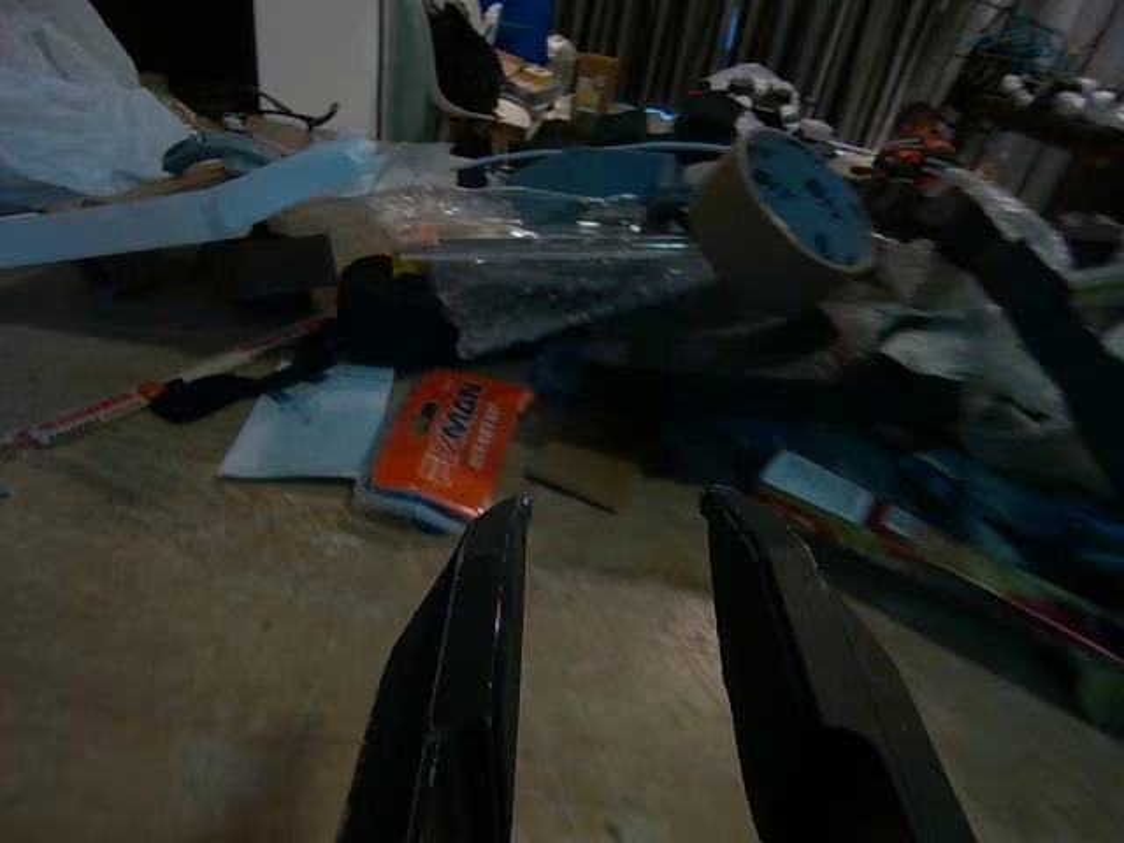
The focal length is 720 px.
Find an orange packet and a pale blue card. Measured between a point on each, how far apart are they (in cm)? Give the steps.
Orange packet: pixel (448, 445), depth: about 26.5 cm
Pale blue card: pixel (315, 424), depth: about 27.2 cm
Offset in the image plane: about 5.3 cm
Depth offset = 27.2 - 26.5 = 0.7 cm
Straight-line distance = sqrt(offset in the image plane^2 + depth offset^2) = sqrt(5.3^2 + 0.7^2) = 5.3 cm
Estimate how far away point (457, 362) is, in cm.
32.2
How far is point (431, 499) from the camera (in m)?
0.239
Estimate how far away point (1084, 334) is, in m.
0.234
